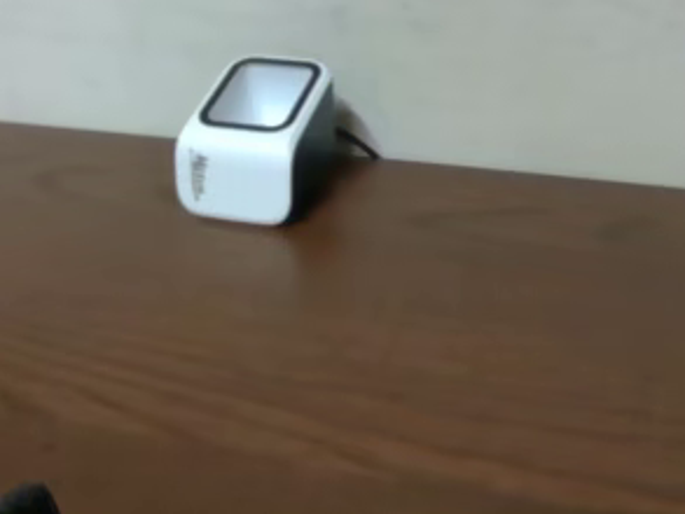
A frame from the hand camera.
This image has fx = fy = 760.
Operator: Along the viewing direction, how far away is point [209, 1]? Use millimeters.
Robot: 625 millimeters.
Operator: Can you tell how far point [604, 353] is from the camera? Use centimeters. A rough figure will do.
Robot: 40 centimeters.
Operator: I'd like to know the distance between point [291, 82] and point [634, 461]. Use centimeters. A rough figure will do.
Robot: 36 centimeters.
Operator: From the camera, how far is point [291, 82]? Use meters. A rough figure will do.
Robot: 0.56 meters.
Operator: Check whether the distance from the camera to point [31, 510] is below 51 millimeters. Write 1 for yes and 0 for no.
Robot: 0
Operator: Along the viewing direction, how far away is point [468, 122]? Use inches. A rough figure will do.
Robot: 24 inches.
